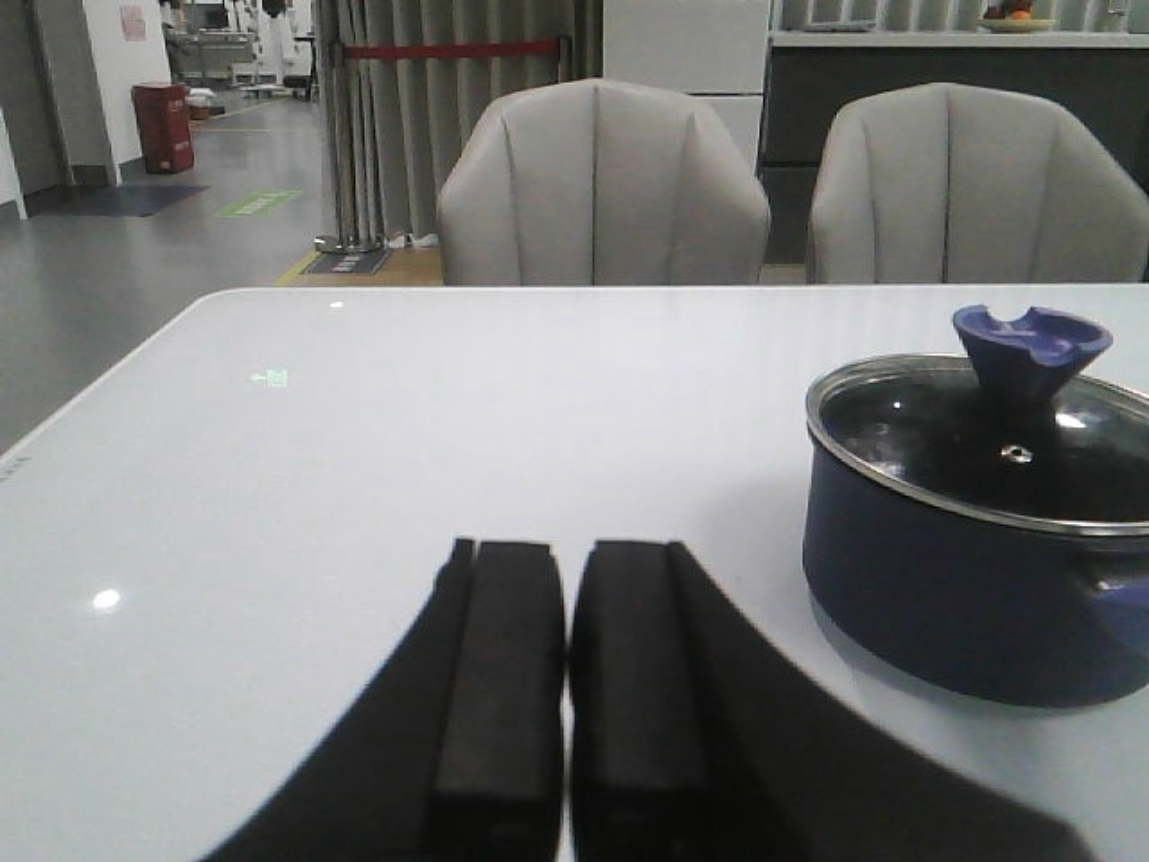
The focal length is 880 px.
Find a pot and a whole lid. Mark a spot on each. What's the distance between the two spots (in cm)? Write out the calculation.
Pot: at (975, 548), depth ≈ 32.8 cm
Whole lid: at (999, 435), depth ≈ 36.4 cm
Gap in the image plane ≈ 4.8 cm
Depth gap = 36.4 − 32.8 = 3.6 cm
Total distance = √(gap in the image plane² + depth gap²) = √(4.8² + 3.6²) = 6.0 cm
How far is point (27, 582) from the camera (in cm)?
44.0
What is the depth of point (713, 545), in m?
0.471
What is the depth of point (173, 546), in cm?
47.0
